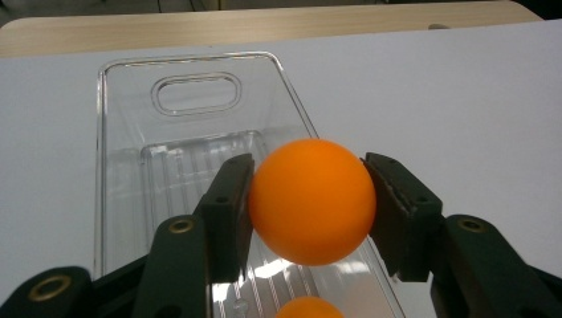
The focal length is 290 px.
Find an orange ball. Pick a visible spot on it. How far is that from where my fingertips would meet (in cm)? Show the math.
Where the fingertips would meet: pixel (305, 178), depth ~ 11.4 cm
Orange ball: pixel (313, 202), depth ~ 6.8 cm
Forward = object depth - fingertip depth = 6.8 - 11.4 = -4.6 cm
Right of the fingertips ~ -0.2 cm
Down from the fingertips ~ 0.3 cm
Straight-line distance = sqrt(forward**2 + right**2 + down**2) = sqrt((-4.6)**2 + (-0.2)**2 + 0.3**2) = 4.6 cm
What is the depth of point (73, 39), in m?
0.30
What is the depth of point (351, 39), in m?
0.34
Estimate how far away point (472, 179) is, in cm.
24.5
